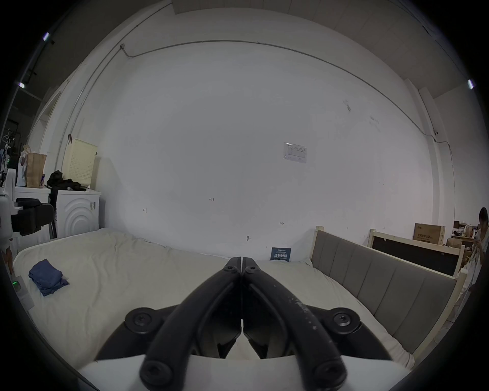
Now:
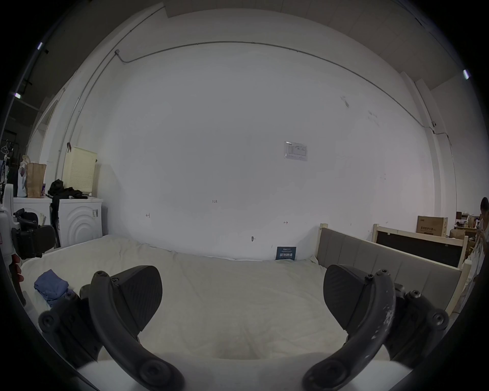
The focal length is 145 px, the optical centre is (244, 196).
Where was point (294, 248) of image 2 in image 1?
[289, 249]
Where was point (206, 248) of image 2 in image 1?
[201, 245]
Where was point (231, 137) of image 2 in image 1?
[230, 136]
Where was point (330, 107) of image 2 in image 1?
[332, 110]
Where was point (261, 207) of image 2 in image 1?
[258, 207]
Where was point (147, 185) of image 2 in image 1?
[146, 180]
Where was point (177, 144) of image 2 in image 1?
[177, 141]
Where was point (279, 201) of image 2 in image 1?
[276, 201]
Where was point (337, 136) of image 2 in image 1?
[337, 139]
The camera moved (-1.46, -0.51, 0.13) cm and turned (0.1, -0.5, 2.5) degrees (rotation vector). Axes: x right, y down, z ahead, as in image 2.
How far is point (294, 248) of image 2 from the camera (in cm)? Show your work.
In image 1: (289, 249)
Lens distortion: too large to triangulate
Depth by eye ≈ 118.4 cm
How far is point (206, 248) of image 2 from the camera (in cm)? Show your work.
In image 1: (201, 245)
Lens distortion: small
Without the rotation = (201, 245) rotated by (-0.1, 0.5, -2.5) degrees = (205, 247)
Shift in x = 205 - 206 = -1 px, too small to triangulate
Depth by eye ≈ 115.4 cm
